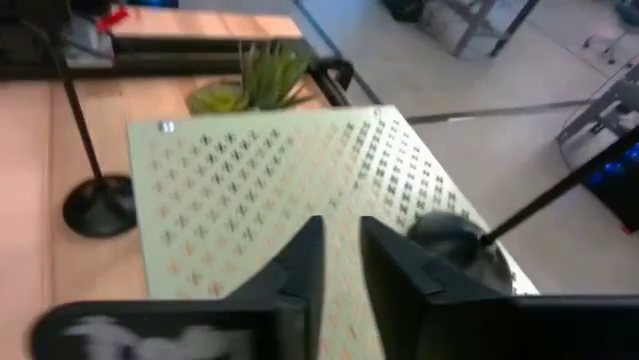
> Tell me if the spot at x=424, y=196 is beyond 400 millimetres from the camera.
No.
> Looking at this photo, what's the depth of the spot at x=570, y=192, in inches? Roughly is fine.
82 inches.
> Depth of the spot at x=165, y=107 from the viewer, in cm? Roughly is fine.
40 centimetres.
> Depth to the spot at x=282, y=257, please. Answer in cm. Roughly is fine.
7 centimetres.
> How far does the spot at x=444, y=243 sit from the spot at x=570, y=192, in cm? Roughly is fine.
247 centimetres.
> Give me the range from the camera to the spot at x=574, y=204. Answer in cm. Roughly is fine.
203 centimetres.
